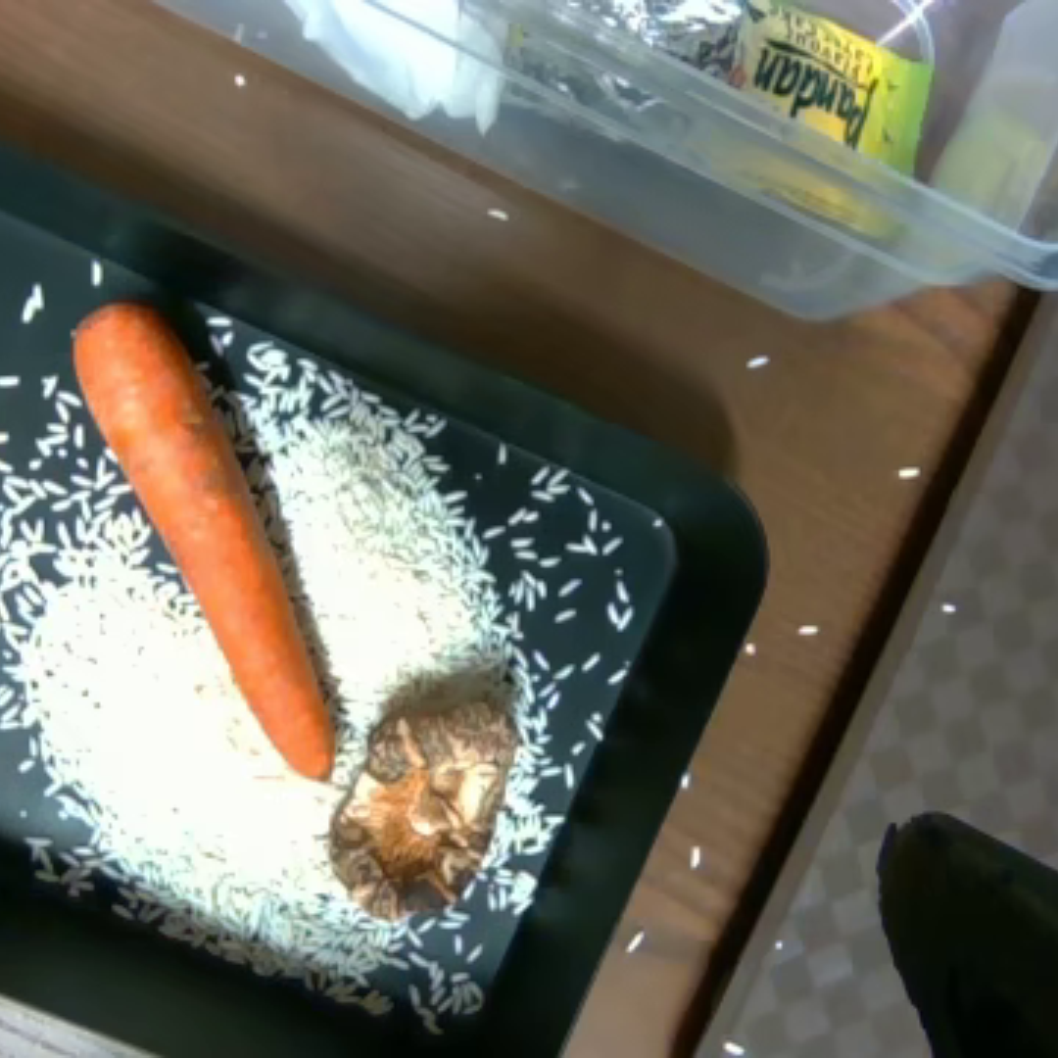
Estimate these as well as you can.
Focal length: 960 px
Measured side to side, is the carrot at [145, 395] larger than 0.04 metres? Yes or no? No
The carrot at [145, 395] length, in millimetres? 133 millimetres
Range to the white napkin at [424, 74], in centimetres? 24.4 centimetres
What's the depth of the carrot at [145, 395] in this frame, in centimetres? 23.9 centimetres
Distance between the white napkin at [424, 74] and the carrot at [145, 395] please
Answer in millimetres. 109 millimetres
